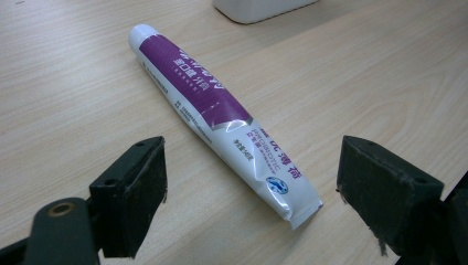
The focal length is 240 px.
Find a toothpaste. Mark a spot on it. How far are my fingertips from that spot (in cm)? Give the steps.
Where the fingertips would meet: pixel (254, 148), depth ≈ 11.4 cm
Toothpaste: pixel (221, 110), depth ≈ 15.4 cm
Ahead = object depth − fingertip depth = 15.4 − 11.4 = 4.0 cm
Right of the fingertips ≈ -1.8 cm
Down from the fingertips ≈ -2.1 cm
Straight-line distance = √(ahead² + right² + down²) = √(4.0² + (-1.8)² + (-2.1)²) = 4.9 cm
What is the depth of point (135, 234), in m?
0.071
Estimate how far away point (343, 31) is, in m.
0.273
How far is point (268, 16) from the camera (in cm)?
26.6
